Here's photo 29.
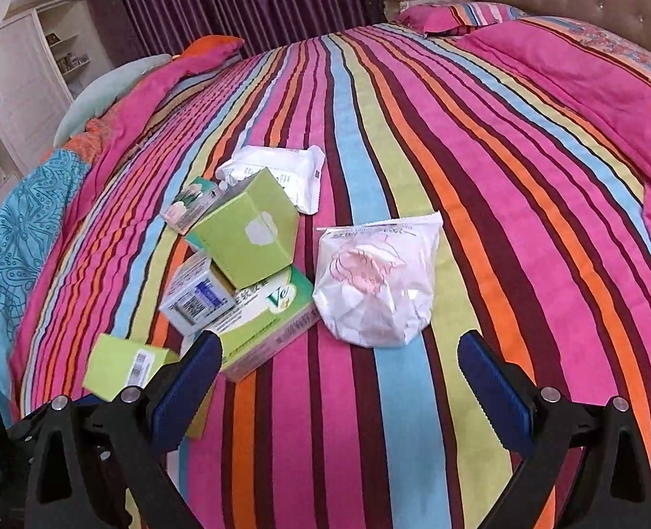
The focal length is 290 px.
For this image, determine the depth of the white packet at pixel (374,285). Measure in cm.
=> 15.3 centimeters
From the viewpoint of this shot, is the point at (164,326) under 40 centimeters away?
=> Yes
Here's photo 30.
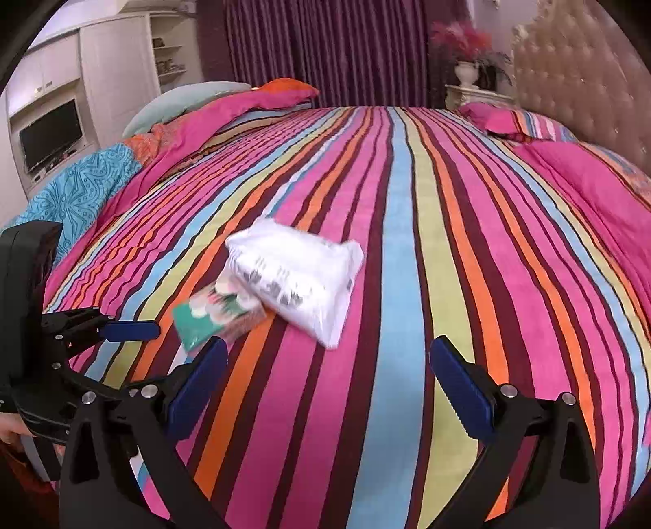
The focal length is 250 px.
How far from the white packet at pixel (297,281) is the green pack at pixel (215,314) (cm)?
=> 6.7 centimeters
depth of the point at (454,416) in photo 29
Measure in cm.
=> 13.6 centimeters
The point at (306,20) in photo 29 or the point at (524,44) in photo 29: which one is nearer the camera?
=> The point at (524,44) in photo 29
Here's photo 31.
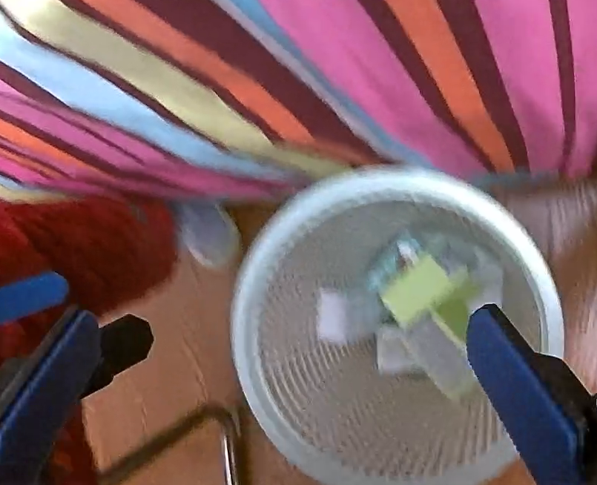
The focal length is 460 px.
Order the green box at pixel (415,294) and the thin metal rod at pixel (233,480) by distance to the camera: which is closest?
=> The green box
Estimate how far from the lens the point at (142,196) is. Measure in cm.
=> 42.8 centimeters
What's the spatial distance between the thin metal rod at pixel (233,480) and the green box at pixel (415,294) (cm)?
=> 43.6 centimeters
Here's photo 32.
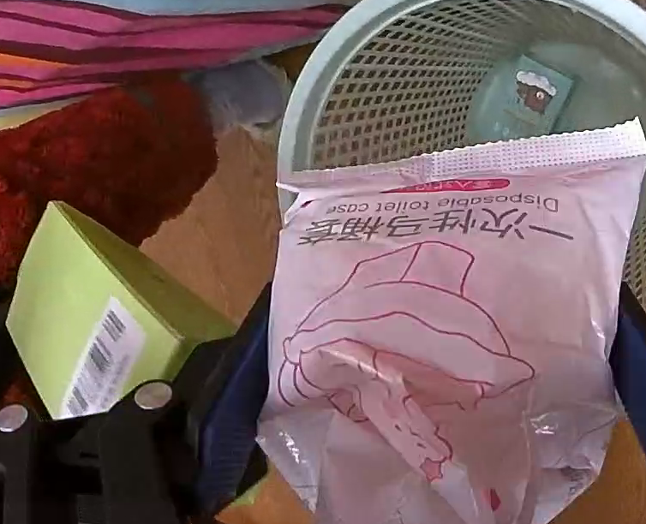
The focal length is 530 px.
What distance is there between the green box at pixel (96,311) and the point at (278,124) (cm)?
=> 45.9 centimeters
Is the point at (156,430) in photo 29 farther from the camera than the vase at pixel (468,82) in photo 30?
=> No
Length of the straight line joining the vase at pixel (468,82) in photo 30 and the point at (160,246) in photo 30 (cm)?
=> 200.1 centimeters
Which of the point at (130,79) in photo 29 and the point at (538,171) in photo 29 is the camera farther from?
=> The point at (130,79) in photo 29
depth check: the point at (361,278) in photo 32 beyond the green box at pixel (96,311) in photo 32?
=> No
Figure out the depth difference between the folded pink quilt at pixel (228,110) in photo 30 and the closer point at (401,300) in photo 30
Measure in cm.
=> 47.4 centimeters
